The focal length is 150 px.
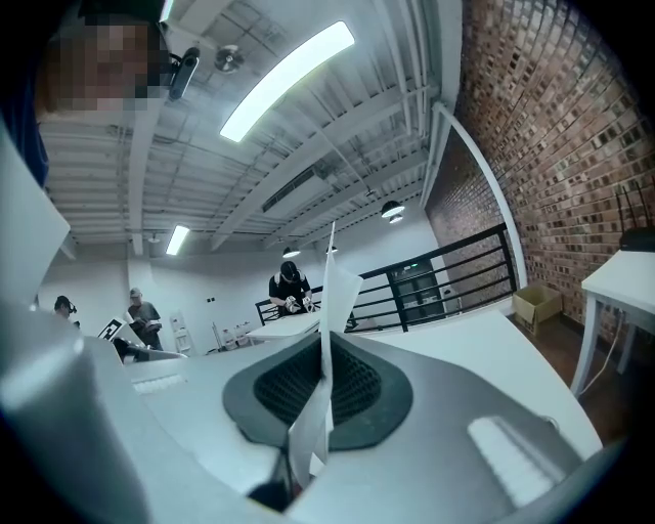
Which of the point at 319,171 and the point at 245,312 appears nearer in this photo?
the point at 319,171

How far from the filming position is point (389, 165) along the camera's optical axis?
111.51 inches

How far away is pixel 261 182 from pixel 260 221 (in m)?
1.548

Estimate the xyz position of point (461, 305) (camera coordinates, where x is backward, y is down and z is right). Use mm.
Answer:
(-3522, 1389, 3909)

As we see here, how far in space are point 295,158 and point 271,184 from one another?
52.9 cm

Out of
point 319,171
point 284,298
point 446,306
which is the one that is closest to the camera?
point 284,298

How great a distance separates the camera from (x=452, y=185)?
6.662 feet

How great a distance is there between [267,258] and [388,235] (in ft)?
14.099

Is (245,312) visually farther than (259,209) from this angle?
Yes

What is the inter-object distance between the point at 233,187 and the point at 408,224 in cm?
527.3

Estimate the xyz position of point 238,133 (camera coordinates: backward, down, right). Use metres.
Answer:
(-0.891, -0.941, -0.658)

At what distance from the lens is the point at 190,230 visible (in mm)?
2680

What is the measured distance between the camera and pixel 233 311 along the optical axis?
143.76 inches

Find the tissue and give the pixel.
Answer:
(333,291)

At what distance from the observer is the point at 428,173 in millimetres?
2634

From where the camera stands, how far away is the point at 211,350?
111.98 inches

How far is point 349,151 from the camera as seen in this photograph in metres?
2.209

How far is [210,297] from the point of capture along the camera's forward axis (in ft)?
10.682
